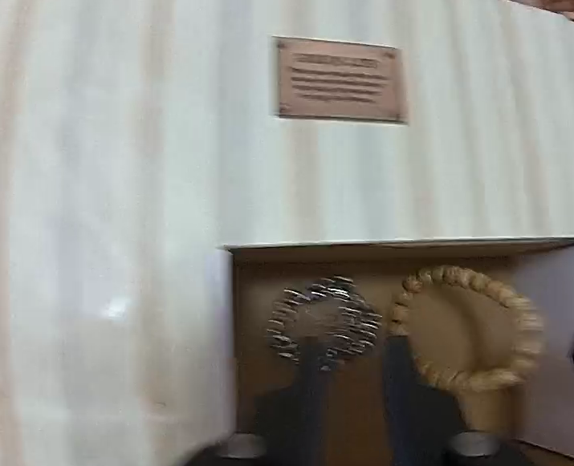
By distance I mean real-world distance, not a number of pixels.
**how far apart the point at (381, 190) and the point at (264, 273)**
~7.9cm

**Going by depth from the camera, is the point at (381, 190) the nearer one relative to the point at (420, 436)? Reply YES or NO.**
NO

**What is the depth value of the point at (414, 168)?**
~26.8cm

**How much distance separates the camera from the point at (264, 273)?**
~23.9cm

